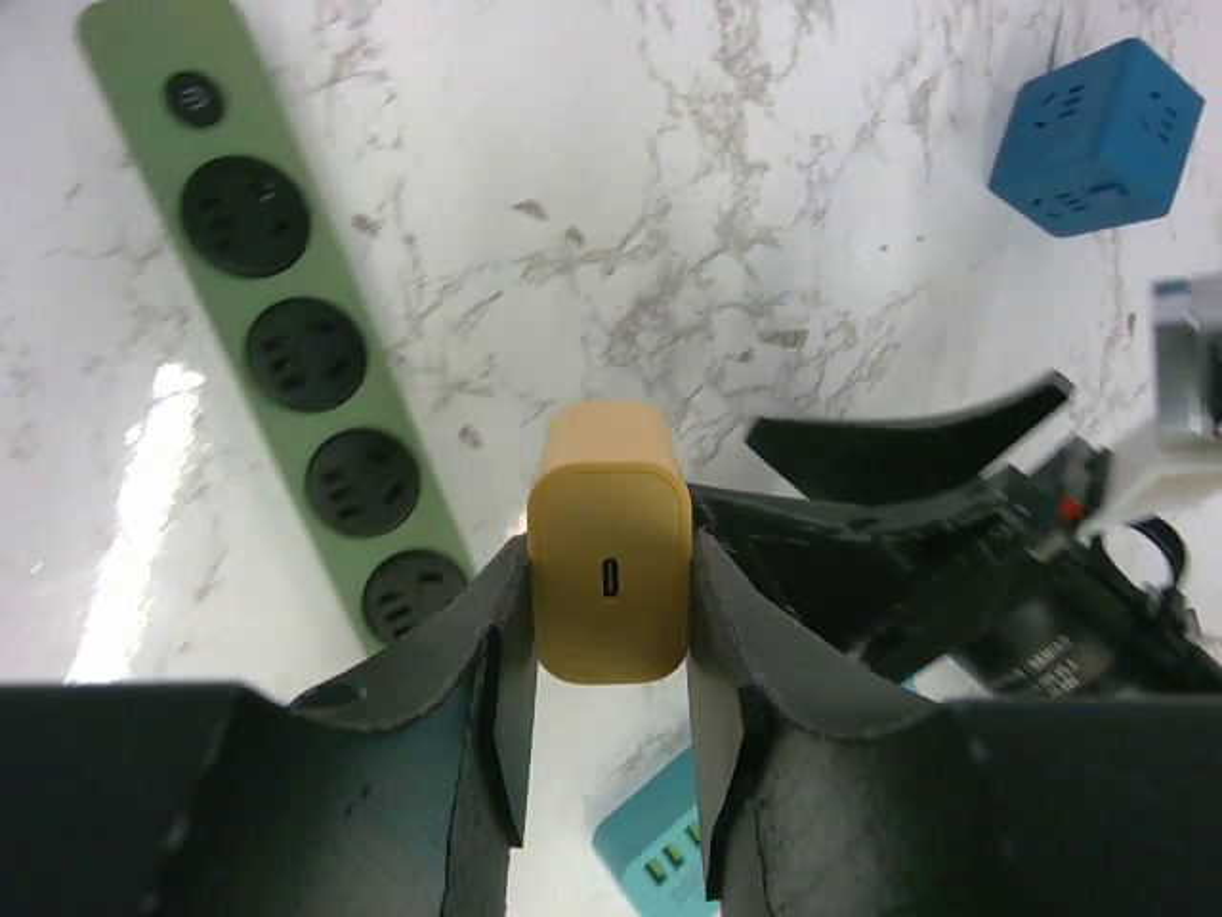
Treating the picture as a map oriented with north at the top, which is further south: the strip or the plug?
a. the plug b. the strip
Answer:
a
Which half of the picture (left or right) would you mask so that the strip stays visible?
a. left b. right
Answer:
b
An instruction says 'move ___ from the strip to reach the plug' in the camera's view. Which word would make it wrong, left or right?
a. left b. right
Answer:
a
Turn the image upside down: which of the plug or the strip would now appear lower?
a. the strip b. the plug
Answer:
a
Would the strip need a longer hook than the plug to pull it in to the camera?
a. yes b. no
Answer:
a
